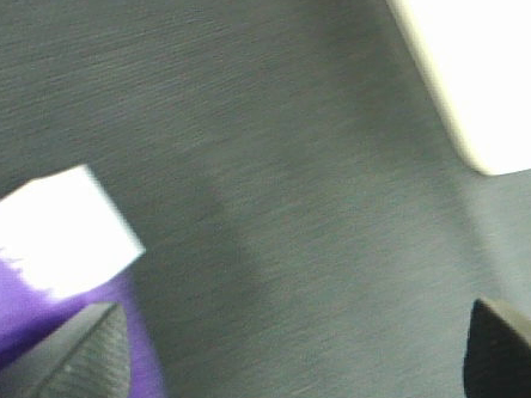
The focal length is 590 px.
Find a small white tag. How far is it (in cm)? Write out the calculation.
Location: (54, 230)
Edge pixels: (23, 186), (92, 290)
Size in pixels = √((92 - 23)² + (290 - 186)²) = 125 px
True size ≈ 2.9 cm
Distance = focal length · true size / size in pixels = 590 · 2.9 / 125 = 13.7 cm
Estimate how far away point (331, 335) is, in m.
0.198
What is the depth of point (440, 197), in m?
0.280
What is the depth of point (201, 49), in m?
0.192
